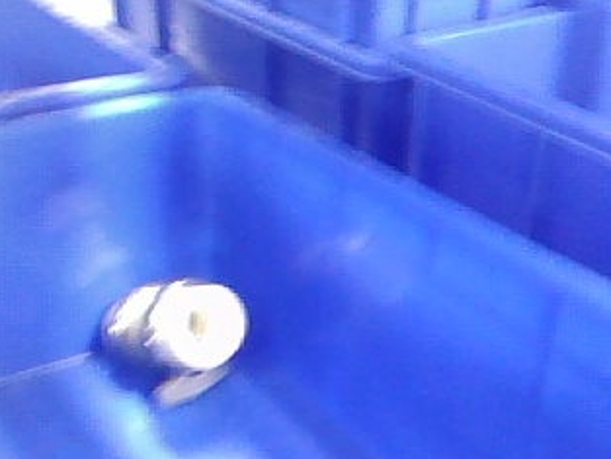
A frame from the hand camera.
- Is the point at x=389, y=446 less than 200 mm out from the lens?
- no
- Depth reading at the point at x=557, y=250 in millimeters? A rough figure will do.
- about 527 mm
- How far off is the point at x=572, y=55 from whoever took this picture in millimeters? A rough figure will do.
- about 737 mm
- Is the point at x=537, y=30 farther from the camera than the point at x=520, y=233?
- yes
